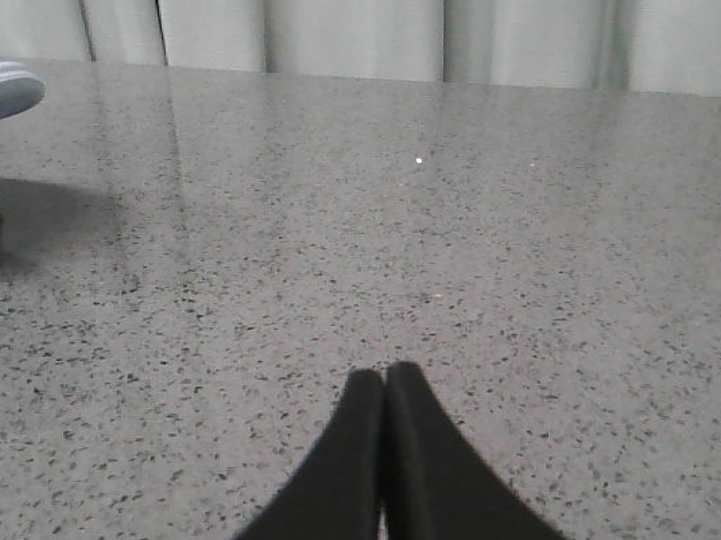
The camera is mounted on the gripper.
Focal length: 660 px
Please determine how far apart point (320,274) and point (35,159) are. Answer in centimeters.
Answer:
Close to 22.9 centimeters.
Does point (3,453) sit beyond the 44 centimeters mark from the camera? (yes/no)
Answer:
no
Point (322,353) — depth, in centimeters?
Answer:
The depth is 24.9 centimeters.
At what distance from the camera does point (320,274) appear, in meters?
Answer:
Point (320,274) sits about 0.299 meters away.
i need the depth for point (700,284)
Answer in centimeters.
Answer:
About 29.2 centimeters.
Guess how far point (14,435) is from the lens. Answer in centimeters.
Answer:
Roughly 21.4 centimeters from the viewpoint.
